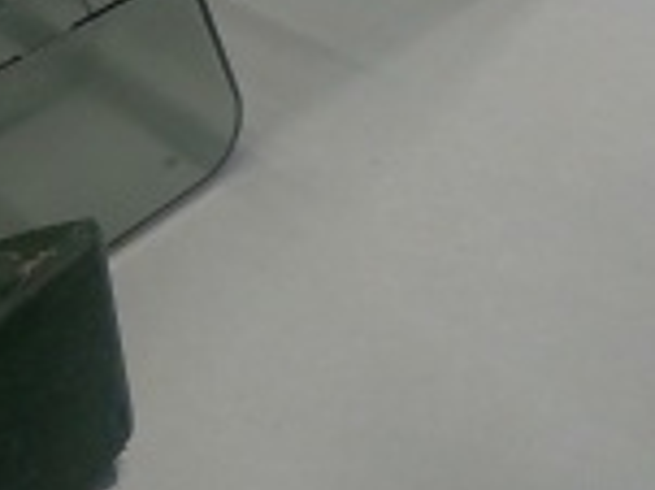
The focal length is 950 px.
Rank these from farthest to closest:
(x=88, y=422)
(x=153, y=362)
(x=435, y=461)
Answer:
(x=153, y=362) > (x=435, y=461) > (x=88, y=422)

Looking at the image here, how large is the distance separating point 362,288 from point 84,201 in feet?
0.215

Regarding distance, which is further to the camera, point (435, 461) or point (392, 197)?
point (392, 197)

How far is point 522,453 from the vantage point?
141 mm

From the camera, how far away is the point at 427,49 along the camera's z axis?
22.4 cm

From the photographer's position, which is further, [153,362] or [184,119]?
[184,119]

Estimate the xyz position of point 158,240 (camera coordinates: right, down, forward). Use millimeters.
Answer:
(-32, -1, 198)

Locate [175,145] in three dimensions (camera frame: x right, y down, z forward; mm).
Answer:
(-30, -21, 206)

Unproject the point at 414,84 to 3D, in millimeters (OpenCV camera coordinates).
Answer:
(20, -36, 215)

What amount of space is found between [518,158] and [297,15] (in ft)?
0.279

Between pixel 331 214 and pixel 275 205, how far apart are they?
13 mm

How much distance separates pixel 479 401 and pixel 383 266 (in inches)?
1.45

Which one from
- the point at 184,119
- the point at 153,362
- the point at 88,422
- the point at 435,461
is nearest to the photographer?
the point at 88,422

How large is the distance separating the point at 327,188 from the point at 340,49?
0.166 feet

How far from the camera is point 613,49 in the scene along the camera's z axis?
8.16 inches

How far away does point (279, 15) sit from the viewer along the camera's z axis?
0.820 ft

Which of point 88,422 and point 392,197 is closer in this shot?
point 88,422

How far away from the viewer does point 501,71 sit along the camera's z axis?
21.1 cm

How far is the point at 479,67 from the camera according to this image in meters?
0.214

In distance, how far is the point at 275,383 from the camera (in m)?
0.164

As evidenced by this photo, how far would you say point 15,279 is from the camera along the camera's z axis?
78mm

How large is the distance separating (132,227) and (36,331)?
12.7cm

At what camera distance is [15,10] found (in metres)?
0.280
